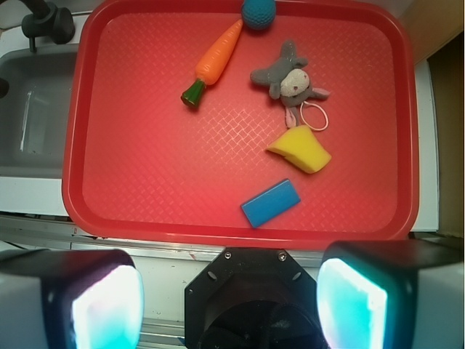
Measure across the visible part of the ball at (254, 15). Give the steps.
Real span ≈ 3.9 cm
Endpoints: (242, 15), (275, 15)
Span in pixels = 275 - 242 = 33 px
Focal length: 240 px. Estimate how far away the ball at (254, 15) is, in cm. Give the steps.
Distance = focal length × real span / span in pixels = 240 × 3.9 / 33 = 28.4 cm
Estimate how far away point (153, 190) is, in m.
0.284
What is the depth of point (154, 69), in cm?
29.4
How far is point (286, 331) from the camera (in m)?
0.185
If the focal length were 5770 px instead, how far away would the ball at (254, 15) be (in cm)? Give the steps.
Distance = focal length × real span / span in pixels = 5770 × 3.9 / 33 = 681.9 cm
